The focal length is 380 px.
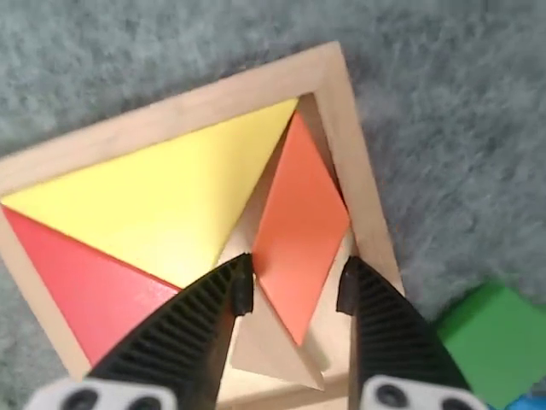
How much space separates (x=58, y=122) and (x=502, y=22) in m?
0.132

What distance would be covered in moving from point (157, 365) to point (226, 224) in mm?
47

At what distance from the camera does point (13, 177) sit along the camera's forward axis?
11.8 centimetres

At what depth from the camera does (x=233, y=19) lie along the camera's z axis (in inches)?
4.24

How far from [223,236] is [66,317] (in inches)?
2.47

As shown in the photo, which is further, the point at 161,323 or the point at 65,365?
the point at 65,365

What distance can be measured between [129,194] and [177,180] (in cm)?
1.6

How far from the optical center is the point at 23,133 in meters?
0.122

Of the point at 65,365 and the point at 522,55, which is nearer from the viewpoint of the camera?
the point at 522,55

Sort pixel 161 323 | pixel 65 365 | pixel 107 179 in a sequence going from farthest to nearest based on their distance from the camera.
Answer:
pixel 65 365 → pixel 107 179 → pixel 161 323

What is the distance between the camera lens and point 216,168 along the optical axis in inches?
4.47

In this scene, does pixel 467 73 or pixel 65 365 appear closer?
pixel 467 73

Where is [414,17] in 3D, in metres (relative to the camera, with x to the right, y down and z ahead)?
(0.036, -0.051, 0.105)

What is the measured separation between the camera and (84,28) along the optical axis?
4.37 inches

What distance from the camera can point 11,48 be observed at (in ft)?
0.373

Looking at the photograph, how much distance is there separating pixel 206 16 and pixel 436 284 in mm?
110

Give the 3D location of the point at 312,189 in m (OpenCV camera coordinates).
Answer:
(0.010, -0.005, 0.118)

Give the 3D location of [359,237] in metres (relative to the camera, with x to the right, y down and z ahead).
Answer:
(0.025, 0.010, 0.121)

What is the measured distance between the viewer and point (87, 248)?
12.3cm

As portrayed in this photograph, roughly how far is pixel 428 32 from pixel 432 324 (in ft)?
0.307

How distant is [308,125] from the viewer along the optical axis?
0.372 ft

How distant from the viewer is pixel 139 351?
84mm

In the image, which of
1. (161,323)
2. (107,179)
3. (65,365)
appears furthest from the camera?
(65,365)
